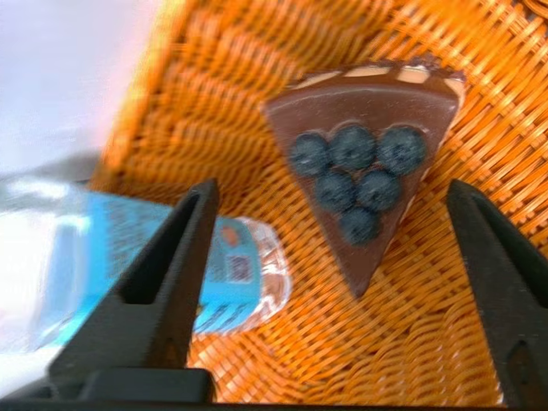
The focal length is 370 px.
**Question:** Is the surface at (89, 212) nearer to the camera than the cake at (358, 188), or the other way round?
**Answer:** the cake at (358, 188)

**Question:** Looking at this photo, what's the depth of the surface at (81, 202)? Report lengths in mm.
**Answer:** 161mm

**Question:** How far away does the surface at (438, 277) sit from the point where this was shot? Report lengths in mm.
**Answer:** 179mm

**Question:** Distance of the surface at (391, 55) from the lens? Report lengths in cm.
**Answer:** 17.4cm

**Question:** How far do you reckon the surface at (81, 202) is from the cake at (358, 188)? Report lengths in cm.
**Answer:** 11.5cm

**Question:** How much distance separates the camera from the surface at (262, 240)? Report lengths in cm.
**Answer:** 21.6cm

